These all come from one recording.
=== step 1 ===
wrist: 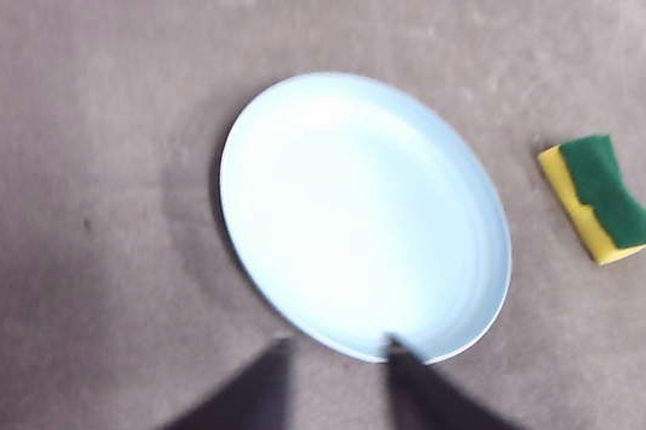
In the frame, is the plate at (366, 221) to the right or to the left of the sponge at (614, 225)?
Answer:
left
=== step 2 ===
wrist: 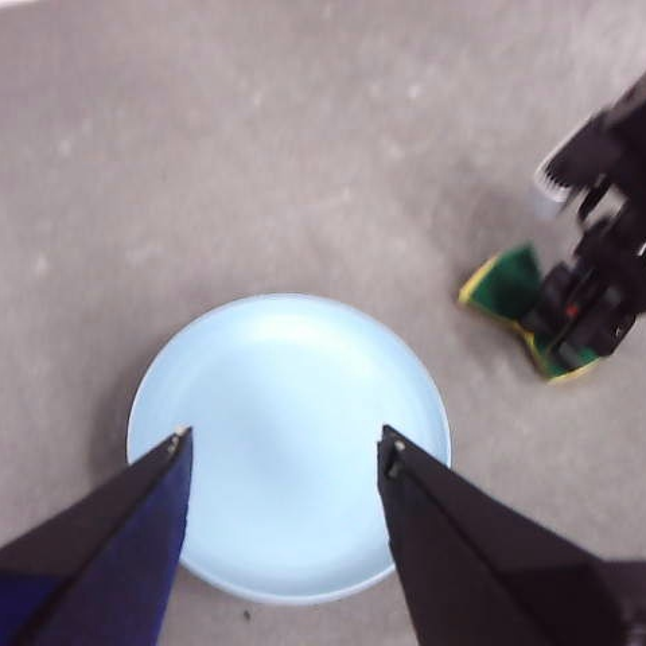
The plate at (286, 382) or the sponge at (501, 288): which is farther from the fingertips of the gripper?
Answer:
the sponge
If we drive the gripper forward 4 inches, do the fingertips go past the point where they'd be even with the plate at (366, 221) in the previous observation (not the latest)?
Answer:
no
